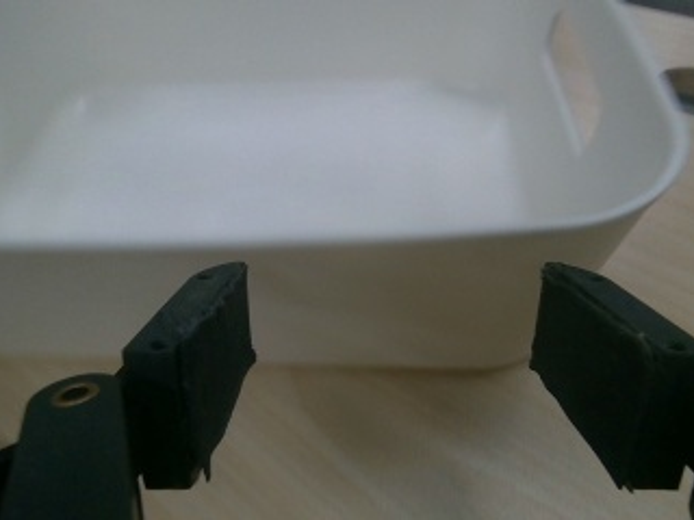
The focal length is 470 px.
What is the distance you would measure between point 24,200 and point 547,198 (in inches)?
10.35

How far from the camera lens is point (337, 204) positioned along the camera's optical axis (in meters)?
0.23

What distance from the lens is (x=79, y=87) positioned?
0.28 m

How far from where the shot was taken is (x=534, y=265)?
0.10 meters

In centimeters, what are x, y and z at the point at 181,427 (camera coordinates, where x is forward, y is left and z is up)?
(6.8, 2.4, -2.4)

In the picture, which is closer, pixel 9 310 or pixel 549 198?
pixel 9 310

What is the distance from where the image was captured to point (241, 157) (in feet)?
0.84

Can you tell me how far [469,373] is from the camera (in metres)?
0.18

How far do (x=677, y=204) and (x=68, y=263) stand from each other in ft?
0.82

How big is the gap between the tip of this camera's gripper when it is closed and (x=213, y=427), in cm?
5.2

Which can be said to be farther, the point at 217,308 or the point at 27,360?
the point at 27,360

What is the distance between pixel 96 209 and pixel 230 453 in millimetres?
151

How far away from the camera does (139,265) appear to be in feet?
0.35

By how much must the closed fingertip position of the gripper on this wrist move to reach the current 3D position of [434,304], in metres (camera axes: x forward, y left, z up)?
(0.008, -0.013, -0.005)

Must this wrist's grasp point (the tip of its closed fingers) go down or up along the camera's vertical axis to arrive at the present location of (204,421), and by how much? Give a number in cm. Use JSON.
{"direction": "down", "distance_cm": 1.8}

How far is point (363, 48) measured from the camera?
0.856 ft

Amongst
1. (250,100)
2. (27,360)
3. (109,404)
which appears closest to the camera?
(109,404)

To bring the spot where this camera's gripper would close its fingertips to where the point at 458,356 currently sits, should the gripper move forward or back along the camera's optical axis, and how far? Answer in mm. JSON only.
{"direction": "forward", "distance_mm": 52}

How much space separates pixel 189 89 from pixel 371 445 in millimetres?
230

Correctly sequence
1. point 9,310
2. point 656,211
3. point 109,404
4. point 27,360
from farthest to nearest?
1. point 656,211
2. point 27,360
3. point 9,310
4. point 109,404

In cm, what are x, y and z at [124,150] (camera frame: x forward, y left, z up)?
(26.5, 12.5, 6.2)

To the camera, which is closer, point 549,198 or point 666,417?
point 666,417

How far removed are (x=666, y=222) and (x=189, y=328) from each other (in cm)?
22.5

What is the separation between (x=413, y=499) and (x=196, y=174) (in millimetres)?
189

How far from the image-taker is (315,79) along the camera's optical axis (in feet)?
0.89

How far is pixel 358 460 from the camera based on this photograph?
0.536ft

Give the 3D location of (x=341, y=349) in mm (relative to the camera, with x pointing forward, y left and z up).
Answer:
(161, 2, -31)
